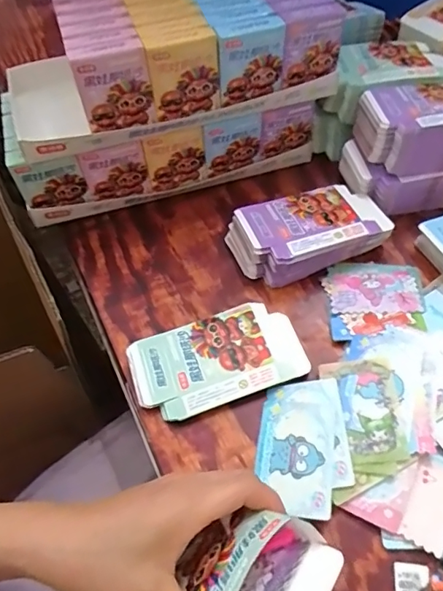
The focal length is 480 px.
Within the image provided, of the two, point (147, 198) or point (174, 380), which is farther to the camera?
point (147, 198)

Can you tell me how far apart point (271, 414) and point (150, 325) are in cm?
14.7

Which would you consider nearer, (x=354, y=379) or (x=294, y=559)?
(x=294, y=559)

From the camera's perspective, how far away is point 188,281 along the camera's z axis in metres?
0.508

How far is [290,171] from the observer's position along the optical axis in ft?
1.922

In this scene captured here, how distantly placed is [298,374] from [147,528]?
0.192 m

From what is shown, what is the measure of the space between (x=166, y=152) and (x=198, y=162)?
0.131 ft

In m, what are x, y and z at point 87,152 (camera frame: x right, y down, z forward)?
(-0.131, -0.142, 0.474)

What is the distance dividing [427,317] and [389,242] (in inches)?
4.09

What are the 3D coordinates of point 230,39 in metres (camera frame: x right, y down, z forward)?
(0.008, -0.232, 0.420)

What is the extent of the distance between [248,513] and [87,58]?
37.4cm

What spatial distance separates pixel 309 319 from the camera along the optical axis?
47.7 cm

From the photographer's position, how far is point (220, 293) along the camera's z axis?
493mm

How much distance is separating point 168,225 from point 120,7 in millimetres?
223

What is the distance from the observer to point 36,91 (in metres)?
0.521

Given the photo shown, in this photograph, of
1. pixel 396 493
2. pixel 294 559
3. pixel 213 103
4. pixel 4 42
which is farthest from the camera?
pixel 4 42

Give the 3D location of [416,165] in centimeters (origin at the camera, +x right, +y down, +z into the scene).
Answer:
(20.6, -13.7, 48.9)

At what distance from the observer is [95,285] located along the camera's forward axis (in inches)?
20.07

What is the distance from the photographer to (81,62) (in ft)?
1.320

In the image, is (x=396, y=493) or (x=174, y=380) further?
(x=174, y=380)

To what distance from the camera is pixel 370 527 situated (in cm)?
37.5

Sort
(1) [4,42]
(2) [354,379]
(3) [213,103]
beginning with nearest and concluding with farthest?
1. (2) [354,379]
2. (3) [213,103]
3. (1) [4,42]

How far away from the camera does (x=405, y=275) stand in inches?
19.11
